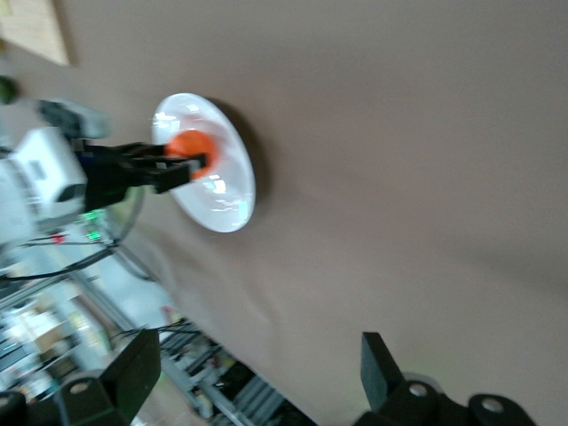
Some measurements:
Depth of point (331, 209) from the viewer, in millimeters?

436 millimeters

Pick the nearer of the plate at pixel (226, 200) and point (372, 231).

point (372, 231)

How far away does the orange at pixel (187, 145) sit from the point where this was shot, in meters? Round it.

0.48 meters

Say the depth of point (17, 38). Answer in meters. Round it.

0.83 meters

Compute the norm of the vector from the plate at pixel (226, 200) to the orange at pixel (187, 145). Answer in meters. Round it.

0.11 meters

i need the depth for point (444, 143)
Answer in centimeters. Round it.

31 centimeters

